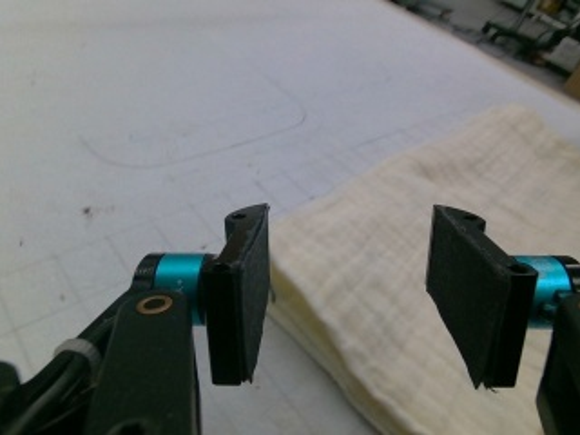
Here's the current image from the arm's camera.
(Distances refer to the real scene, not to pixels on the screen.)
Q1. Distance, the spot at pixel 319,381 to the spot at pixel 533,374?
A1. My estimate is 0.097 meters.

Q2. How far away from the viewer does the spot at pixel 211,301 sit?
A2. Around 0.072 meters.

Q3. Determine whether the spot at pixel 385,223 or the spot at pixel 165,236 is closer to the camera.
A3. It's the spot at pixel 165,236.

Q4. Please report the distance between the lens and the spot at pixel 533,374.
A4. Somewhere near 0.163 meters.

